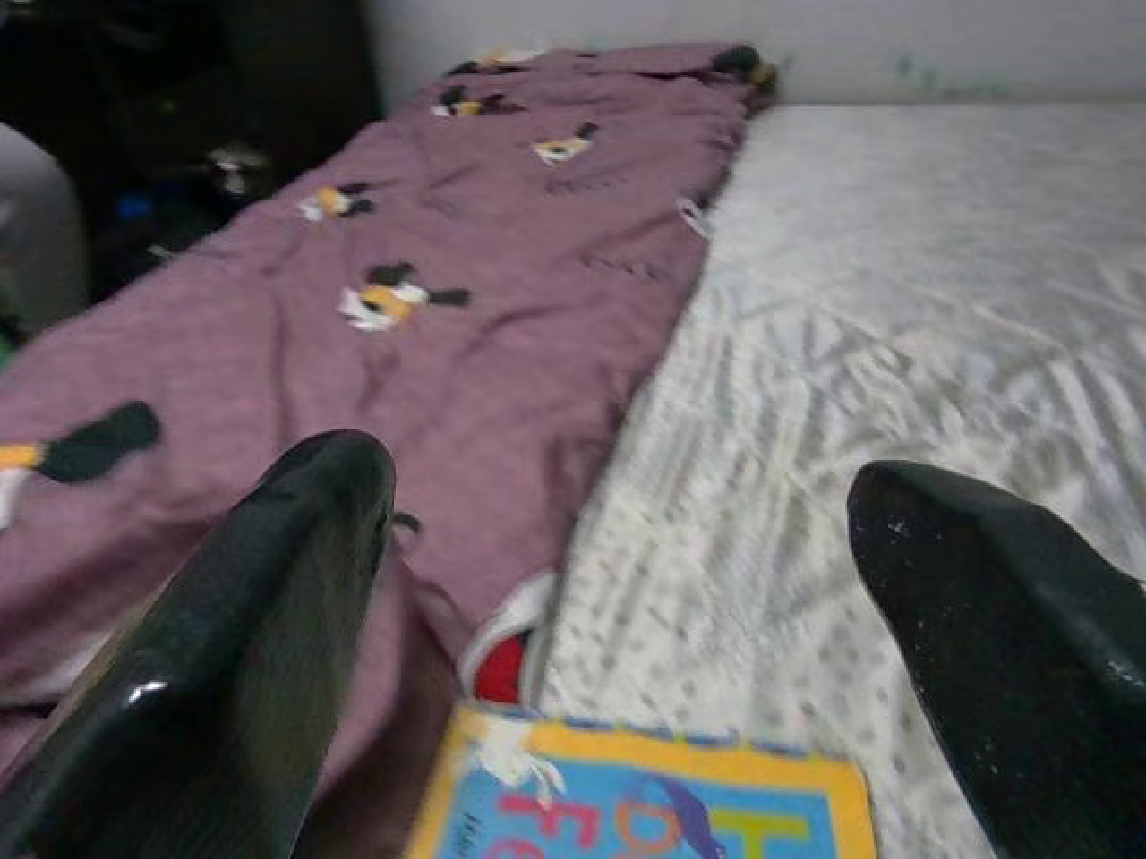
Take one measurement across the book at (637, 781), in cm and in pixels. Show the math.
True span ≈ 19.0 cm
Endpoints: (432, 781), (863, 781)
Span in pixels = 863 - 432 = 431 px
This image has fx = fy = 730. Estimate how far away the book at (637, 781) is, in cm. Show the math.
Depth = focal length * true span / span in pixels = 730 * 19.0 / 431 = 32.2 cm
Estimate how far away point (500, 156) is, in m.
1.026
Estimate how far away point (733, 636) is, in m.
0.391
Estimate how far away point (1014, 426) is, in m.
0.510
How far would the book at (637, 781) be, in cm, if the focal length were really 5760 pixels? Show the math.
Depth = focal length * true span / span in pixels = 5760 * 19.0 / 431 = 253.9 cm
